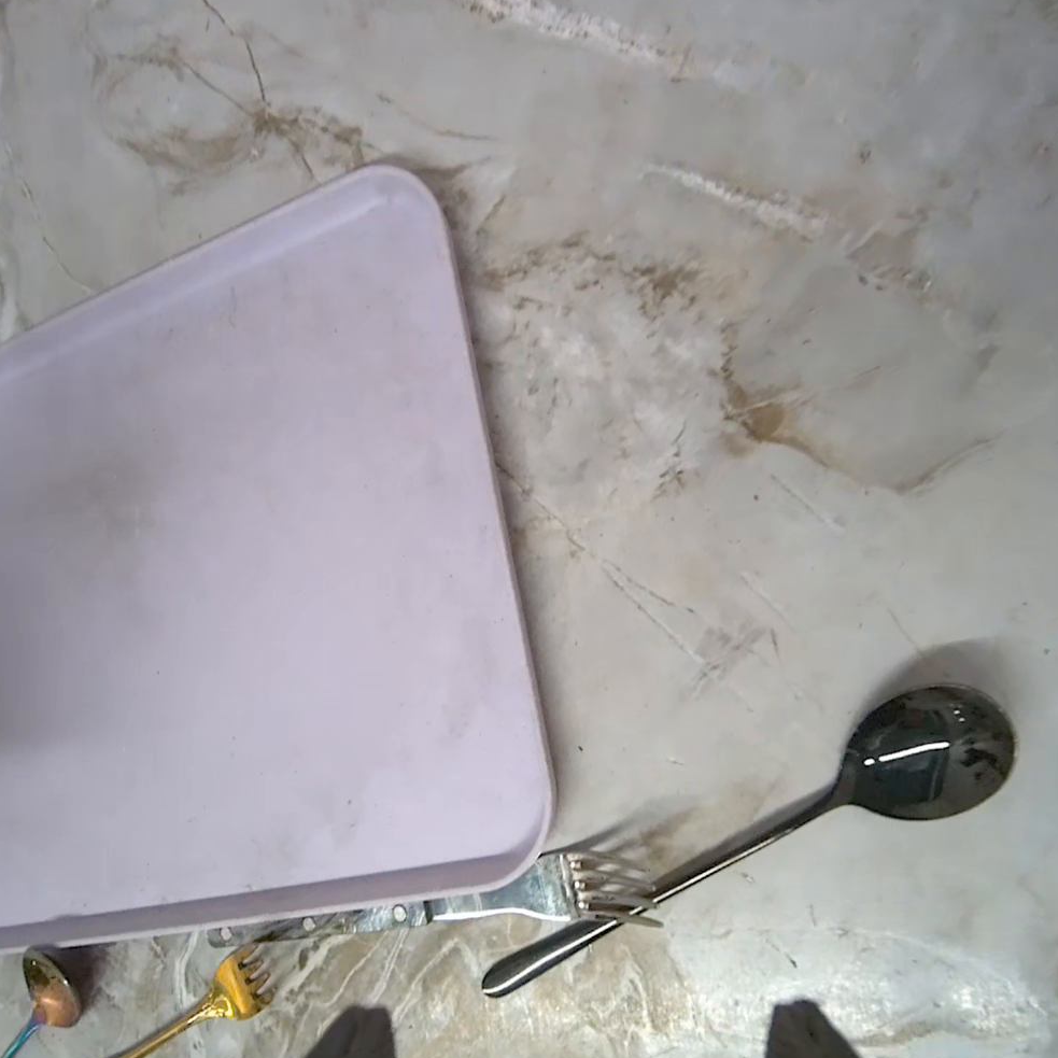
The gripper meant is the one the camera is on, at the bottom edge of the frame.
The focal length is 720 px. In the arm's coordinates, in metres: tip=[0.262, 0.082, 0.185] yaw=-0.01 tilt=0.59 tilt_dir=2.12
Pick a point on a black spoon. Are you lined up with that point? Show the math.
Black spoon: pixel (750, 844)
Spot straight below the gripper: (748, 795)
Error right in the image ≈ 0.001 m
Error up in the image ≈ -0.015 m
Image right, in the arm's axes = (cos(yaw), sin(yaw)) = (cos(-0.01), sin(-0.01)) = (1.000, -0.010)
Image up, in the arm's axes = (-sin(yaw), cos(yaw)) = (0.010, 1.000)
Move = error right * image right + error up * image up = 0.001 * (1.000, -0.010) + (-0.015) * (0.010, 1.000) = (0.001, -0.015) m
Target = tip + move = (0.262, 0.082) + (0.001, -0.015) = (0.263, 0.067) m
Distance to move = sqrt(0.001^2 + (-0.015)^2) = 0.015 m
Lined up (within 0.02 m)? 0.015 < 0.02, so yes
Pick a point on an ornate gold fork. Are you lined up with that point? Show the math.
Ornate gold fork: pixel (153, 1043)
Spot straight below the gripper: (748, 795)
Error right in the image ≈ -0.272 m
Error up in the image ≈ -0.126 m
Image right, in the arm's axes = (cos(yaw), sin(yaw)) = (cos(-0.01), sin(-0.01)) = (1.000, -0.010)
Image up, in the arm's axes = (-sin(yaw), cos(yaw)) = (0.010, 1.000)
Move = error right * image right + error up * image up = -0.272 * (1.000, -0.010) + (-0.126) * (0.010, 1.000) = (-0.273, -0.123) m
Target = tip + move = (0.262, 0.082) + (-0.273, -0.123) = (-0.011, -0.041) m
Distance to move = sqrt((-0.273)^2 + (-0.123)^2) = 0.299 m
Lined up (within 0.02 m)? 0.299 >= 0.02, so no
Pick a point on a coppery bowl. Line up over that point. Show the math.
Coppery bowl: pixel (57, 996)
Spot straight below the gripper: (748, 795)
Error right in the image ≈ -0.326 m
Error up in the image ≈ -0.110 m
Image right, in the arm's axes = (cos(yaw), sin(yaw)) = (cos(-0.01), sin(-0.01)) = (1.000, -0.010)
Image up, in the arm's axes = (-sin(yaw), cos(yaw)) = (0.010, 1.000)
Move = error right * image right + error up * image up = -0.326 * (1.000, -0.010) + (-0.110) * (0.010, 1.000) = (-0.327, -0.107) m
Target = tip + move = (0.262, 0.082) + (-0.327, -0.107) = (-0.065, -0.025) m
Distance to move = sqrt((-0.327)^2 + (-0.107)^2) = 0.344 m
Lined up to begin with (within 0.02 m)? 0.344 >= 0.02, so no
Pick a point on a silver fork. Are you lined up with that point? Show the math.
Silver fork: pixel (573, 887)
Spot straight below the gripper: (748, 795)
Error right in the image ≈ -0.066 m
Error up in the image ≈ -0.038 m
Image right, in the arm's axes = (cos(yaw), sin(yaw)) = (cos(-0.01), sin(-0.01)) = (1.000, -0.010)
Image up, in the arm's axes = (-sin(yaw), cos(yaw)) = (0.010, 1.000)
Move = error right * image right + error up * image up = -0.066 * (1.000, -0.010) + (-0.038) * (0.010, 1.000) = (-0.066, -0.037) m
Target = tip + move = (0.262, 0.082) + (-0.066, -0.037) = (0.196, 0.045) m
Distance to move = sqrt((-0.066)^2 + (-0.037)^2) = 0.076 m
Lined up (within 0.02 m)? 0.076 >= 0.02, so no
